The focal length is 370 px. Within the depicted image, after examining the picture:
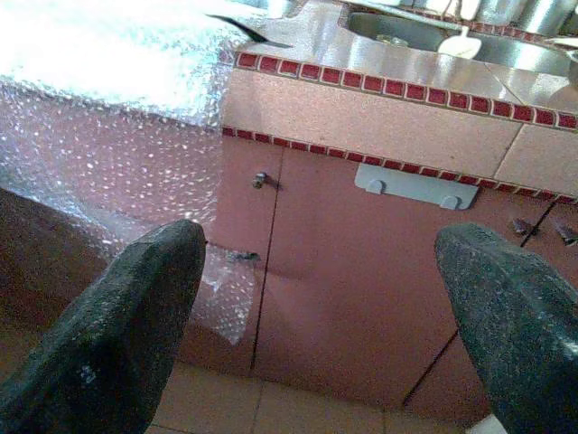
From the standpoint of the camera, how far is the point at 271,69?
1.093 feet

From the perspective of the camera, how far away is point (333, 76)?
1.094 feet

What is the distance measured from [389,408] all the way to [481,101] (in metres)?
0.744

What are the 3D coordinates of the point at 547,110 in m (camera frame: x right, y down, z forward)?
(0.236, -0.091, 0.325)

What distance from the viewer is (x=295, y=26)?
18.44 inches

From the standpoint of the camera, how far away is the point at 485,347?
77 millimetres

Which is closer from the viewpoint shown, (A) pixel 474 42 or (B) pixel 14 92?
(B) pixel 14 92

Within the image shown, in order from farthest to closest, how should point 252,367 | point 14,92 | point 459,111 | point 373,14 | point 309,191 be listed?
1. point 252,367
2. point 373,14
3. point 309,191
4. point 14,92
5. point 459,111

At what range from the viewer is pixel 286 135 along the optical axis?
1.206 feet

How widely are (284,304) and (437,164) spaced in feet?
1.233

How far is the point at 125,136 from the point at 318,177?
0.224m

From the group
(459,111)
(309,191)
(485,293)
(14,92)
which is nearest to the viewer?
(485,293)

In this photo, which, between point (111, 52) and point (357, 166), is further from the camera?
point (357, 166)

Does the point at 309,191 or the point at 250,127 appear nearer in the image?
the point at 250,127

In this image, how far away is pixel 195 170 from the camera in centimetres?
37.1

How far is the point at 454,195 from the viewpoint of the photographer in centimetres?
43.1

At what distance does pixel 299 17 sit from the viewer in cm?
52.4

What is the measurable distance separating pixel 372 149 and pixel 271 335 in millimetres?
478

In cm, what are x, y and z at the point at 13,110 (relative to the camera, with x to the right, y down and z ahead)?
(-28.9, -10.6, 38.2)

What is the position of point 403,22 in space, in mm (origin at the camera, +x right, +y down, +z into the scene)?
(229, -373, 709)

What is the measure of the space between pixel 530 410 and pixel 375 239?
44.2cm

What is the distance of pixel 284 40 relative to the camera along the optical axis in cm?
40.0

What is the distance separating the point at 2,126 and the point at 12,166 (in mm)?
74
